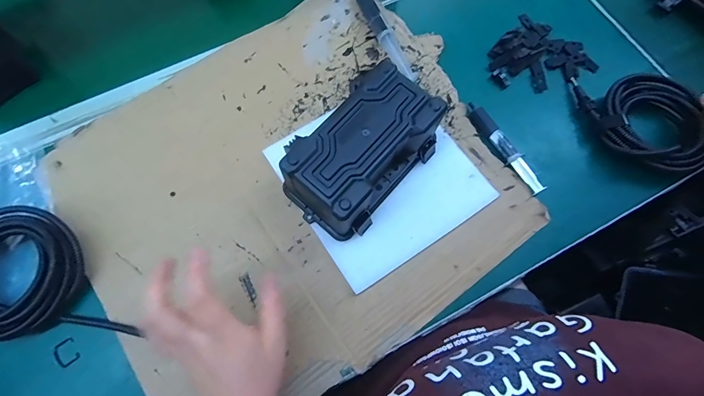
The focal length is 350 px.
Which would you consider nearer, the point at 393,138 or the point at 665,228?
the point at 393,138

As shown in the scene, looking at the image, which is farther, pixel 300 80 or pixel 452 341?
pixel 300 80

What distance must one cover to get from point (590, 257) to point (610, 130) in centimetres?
26.0

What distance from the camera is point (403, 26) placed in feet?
1.555

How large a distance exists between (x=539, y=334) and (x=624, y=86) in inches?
13.85

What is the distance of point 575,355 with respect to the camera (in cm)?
24.3

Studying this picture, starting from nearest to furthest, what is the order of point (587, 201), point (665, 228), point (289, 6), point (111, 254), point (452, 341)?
point (452, 341)
point (111, 254)
point (587, 201)
point (665, 228)
point (289, 6)

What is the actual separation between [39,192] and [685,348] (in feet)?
2.061

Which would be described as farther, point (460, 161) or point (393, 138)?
point (460, 161)

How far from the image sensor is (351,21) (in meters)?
0.477

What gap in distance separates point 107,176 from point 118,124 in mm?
72

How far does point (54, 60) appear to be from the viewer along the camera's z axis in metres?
0.561

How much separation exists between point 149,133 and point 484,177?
41.3 centimetres

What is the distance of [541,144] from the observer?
44.0 centimetres

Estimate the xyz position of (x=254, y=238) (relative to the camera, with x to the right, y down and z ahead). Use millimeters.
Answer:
(-112, 46, 395)

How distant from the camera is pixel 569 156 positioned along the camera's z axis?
43.6 centimetres

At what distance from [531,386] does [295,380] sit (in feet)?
0.722

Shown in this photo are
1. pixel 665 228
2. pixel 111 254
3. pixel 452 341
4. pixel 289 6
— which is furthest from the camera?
pixel 289 6

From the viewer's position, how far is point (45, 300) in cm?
35.2

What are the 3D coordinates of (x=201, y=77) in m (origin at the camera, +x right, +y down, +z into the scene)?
(-0.198, -0.159, 0.448)

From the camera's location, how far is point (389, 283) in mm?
380

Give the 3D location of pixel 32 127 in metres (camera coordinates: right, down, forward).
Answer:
(-0.405, -0.090, 0.428)

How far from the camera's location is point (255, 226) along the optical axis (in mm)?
399
